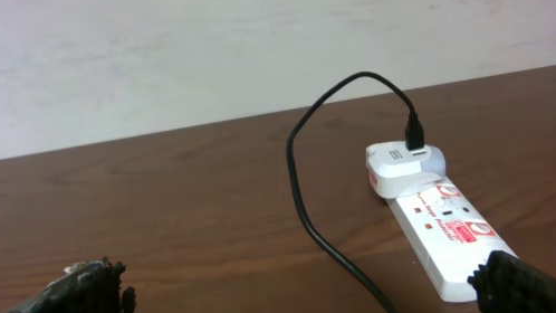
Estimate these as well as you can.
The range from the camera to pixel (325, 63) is 0.600 meters.
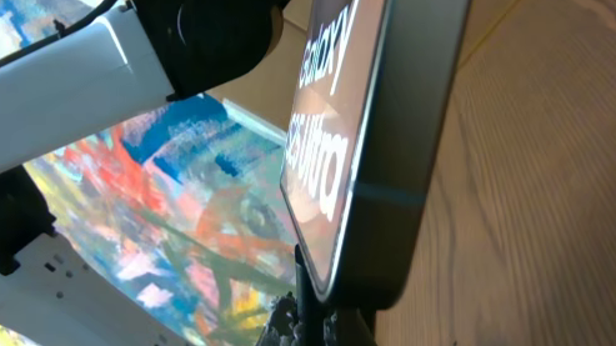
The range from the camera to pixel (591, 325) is 0.252 meters.
